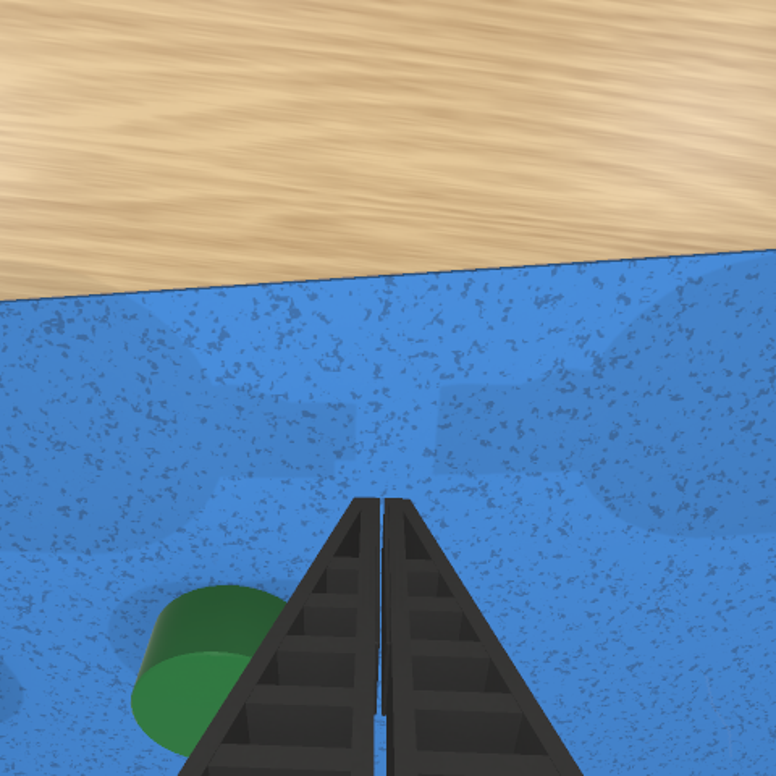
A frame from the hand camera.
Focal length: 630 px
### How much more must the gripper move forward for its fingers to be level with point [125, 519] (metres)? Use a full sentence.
Moving straight along its axis, the tool tip reaches the level of point [125, 519] after 0.023 m.

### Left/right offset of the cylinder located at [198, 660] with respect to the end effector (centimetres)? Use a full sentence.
To be in line with the cylinder located at [198, 660], the fingertips should slide 4.0 cm to the left.

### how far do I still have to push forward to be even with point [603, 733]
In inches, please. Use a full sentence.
The forward offset of point [603, 733] from the gripper's fingertips along the gripper's axis is 1.1 in.

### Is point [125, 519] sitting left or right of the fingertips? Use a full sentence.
To reach point [125, 519], the hand has to go left.

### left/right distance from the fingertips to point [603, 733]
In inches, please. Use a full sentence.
The sideways correction needed to align the end effector with point [603, 733] is 2.7 in to the right.

